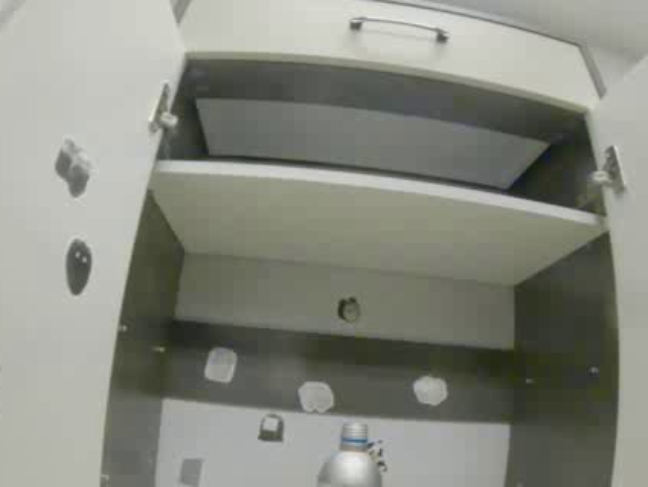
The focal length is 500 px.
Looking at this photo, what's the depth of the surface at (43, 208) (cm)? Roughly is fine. 25 cm.
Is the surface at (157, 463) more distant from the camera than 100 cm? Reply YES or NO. NO.
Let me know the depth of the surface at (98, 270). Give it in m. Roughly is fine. 0.33 m.
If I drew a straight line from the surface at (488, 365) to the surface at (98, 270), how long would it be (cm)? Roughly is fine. 52 cm.
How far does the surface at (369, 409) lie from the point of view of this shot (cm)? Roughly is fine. 59 cm.
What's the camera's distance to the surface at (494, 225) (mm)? 501 mm.
